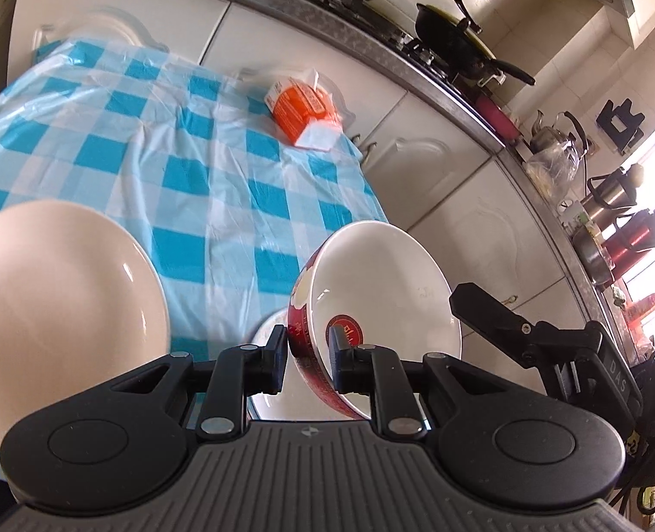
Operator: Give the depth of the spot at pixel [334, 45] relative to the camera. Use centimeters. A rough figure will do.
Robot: 45 centimeters
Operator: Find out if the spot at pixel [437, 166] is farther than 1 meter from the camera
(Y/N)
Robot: N
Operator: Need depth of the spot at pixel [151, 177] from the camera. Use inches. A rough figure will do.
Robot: 11 inches
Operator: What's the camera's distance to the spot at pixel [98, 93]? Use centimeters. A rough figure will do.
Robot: 29 centimeters
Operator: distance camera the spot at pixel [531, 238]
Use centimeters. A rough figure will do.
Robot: 71 centimeters
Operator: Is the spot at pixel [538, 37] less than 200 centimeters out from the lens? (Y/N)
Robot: Y
